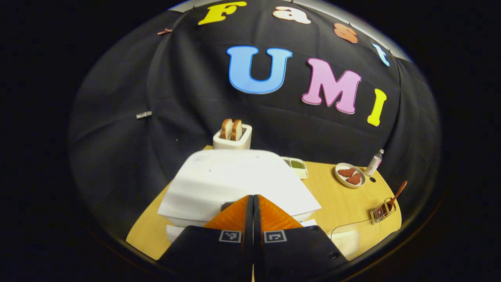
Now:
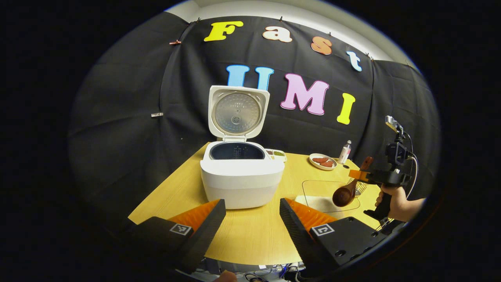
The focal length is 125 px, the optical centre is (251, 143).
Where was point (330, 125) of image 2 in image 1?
[359, 127]
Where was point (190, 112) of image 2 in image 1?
[184, 107]
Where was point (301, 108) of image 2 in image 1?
[328, 104]
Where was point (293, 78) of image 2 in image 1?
[318, 65]
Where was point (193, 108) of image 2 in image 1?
[187, 102]
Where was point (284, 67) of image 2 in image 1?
[305, 51]
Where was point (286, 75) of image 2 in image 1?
[309, 60]
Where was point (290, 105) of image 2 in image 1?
[315, 100]
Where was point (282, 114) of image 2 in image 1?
[303, 111]
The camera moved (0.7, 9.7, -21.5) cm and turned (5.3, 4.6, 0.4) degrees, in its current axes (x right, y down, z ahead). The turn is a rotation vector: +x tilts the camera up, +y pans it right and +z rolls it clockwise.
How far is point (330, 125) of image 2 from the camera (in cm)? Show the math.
Match in image 1: (359, 127)
Lens distortion: too large to triangulate
Estimated depth: about 81.8 cm
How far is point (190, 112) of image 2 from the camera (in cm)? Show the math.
Match in image 1: (184, 107)
Lens distortion: too large to triangulate
Estimated depth: about 81.4 cm
